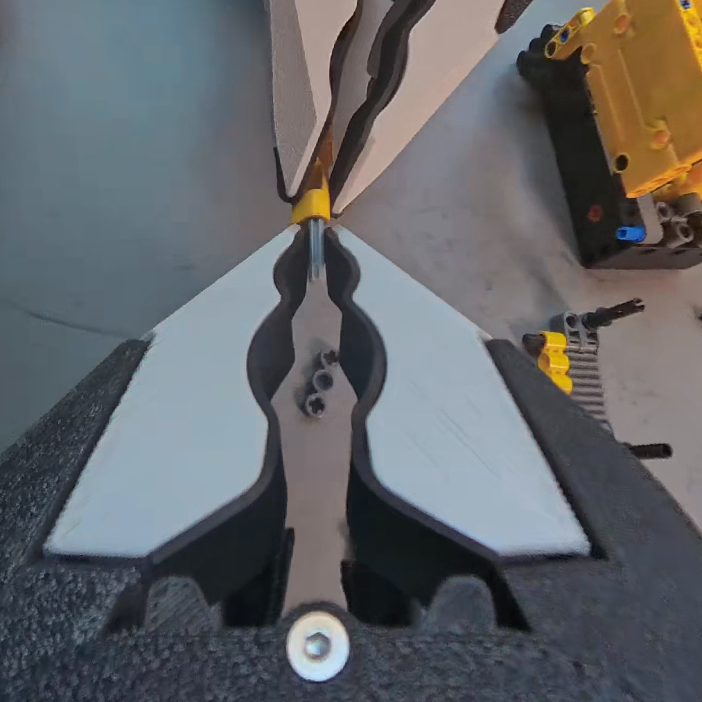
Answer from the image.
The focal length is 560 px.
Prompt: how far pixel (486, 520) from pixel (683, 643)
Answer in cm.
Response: 2.1

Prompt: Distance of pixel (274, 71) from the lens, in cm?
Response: 13.4

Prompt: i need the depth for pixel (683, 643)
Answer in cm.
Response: 6.1

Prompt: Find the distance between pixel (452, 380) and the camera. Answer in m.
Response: 0.089

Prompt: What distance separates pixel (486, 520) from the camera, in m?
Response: 0.071

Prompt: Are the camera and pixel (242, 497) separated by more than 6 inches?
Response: No

